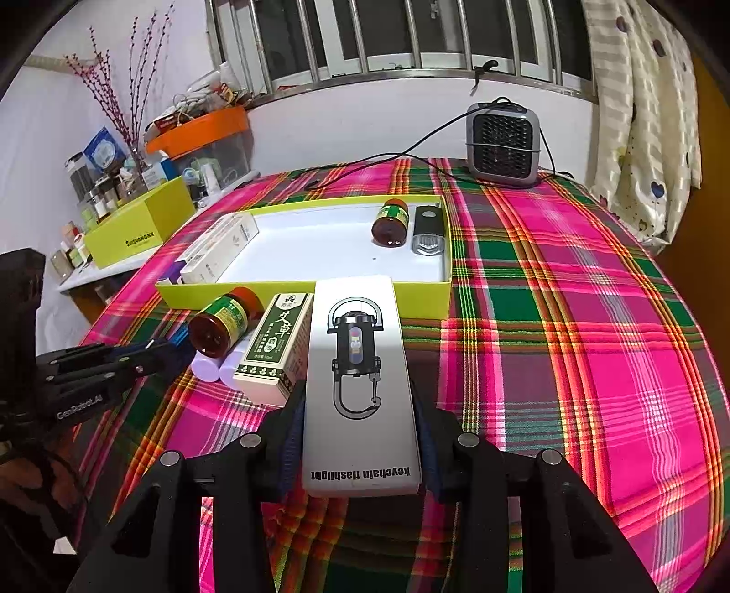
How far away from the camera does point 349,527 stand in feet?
0.34

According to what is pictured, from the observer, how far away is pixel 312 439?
0.10 m

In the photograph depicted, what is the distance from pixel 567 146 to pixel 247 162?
100.0cm

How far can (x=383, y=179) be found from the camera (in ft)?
1.46

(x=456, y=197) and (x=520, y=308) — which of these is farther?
(x=456, y=197)

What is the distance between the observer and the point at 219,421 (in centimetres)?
15.7

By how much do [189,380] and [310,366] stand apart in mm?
134

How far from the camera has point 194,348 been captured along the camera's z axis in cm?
17.3

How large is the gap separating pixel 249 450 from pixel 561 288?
0.806ft

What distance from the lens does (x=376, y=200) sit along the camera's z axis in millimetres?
292

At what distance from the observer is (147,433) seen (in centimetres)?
15.0

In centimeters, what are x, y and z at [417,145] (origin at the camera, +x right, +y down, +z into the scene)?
(14.7, -45.4, 65.5)

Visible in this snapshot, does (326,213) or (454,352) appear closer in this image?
(454,352)

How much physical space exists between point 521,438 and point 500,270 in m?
0.15

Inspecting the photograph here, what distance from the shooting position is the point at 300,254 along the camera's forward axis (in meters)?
0.28

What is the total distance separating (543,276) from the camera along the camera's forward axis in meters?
0.21

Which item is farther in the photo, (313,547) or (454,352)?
(454,352)

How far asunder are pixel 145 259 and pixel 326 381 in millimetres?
517

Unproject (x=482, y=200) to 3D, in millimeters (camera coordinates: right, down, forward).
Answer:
(162, -153, 337)

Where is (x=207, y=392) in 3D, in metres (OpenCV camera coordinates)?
(-0.112, 0.058, 0.174)

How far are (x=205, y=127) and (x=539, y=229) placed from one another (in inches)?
28.76

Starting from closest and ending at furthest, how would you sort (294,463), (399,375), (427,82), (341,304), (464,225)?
(294,463), (399,375), (341,304), (464,225), (427,82)

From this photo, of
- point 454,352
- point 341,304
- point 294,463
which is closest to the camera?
point 294,463
